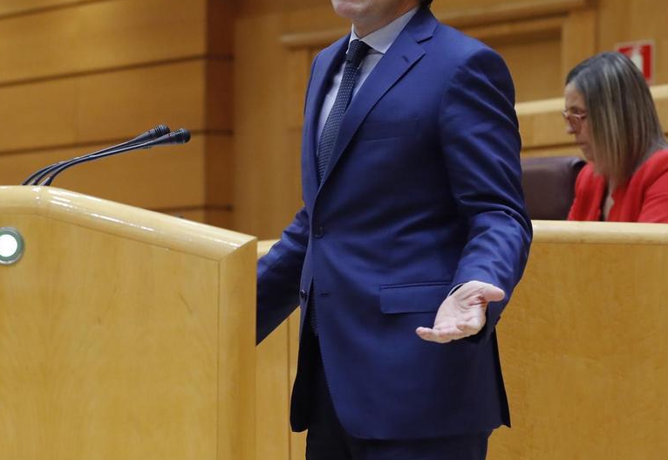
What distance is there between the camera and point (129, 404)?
10.8 ft

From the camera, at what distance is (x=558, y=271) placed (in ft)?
14.8

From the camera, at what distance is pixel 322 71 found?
3609mm

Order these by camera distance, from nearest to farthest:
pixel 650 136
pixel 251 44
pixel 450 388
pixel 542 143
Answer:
pixel 450 388 < pixel 650 136 < pixel 542 143 < pixel 251 44

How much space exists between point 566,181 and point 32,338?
312 cm

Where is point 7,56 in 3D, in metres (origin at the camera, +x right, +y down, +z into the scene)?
(-1.74, -0.92, 14.45)

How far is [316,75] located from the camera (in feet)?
11.9

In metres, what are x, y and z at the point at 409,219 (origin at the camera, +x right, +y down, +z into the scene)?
(0.09, -0.01, 3.25)

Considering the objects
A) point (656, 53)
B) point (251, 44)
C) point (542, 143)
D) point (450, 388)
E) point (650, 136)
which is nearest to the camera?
point (450, 388)

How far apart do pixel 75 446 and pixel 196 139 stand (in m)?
9.83

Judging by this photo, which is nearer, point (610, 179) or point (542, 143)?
point (610, 179)

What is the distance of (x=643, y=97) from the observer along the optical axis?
227 inches

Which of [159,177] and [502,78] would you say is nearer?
[502,78]

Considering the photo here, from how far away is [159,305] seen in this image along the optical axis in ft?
10.8

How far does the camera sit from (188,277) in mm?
3292

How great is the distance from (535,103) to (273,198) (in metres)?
5.58

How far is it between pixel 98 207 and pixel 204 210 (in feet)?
31.5

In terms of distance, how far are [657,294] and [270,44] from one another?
867cm

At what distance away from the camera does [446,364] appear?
3159 millimetres

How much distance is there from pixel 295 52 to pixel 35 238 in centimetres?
957

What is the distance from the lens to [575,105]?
5874mm

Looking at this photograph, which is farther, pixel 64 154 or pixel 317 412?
pixel 64 154

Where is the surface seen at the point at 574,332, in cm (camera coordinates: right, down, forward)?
(40, 17, 450)
